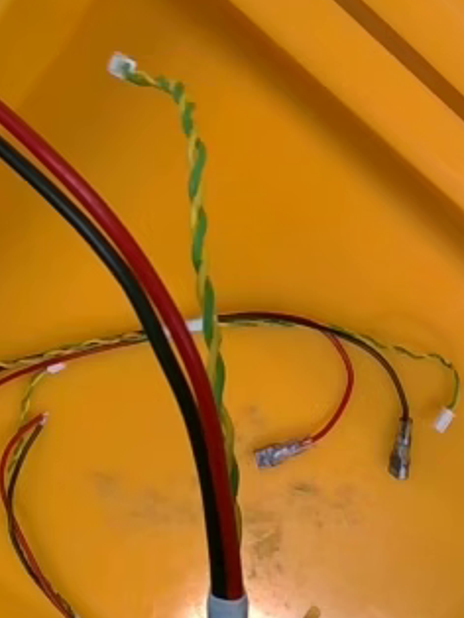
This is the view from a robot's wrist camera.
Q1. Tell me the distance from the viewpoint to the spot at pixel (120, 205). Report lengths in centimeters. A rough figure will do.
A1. 25 centimeters.

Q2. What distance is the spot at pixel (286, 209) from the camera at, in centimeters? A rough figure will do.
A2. 25 centimeters.

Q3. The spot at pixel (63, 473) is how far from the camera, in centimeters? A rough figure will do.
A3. 29 centimeters.

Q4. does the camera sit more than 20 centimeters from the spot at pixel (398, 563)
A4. Yes.

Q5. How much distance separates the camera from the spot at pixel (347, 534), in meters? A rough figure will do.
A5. 0.30 meters.

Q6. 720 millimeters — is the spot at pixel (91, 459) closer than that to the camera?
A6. Yes.

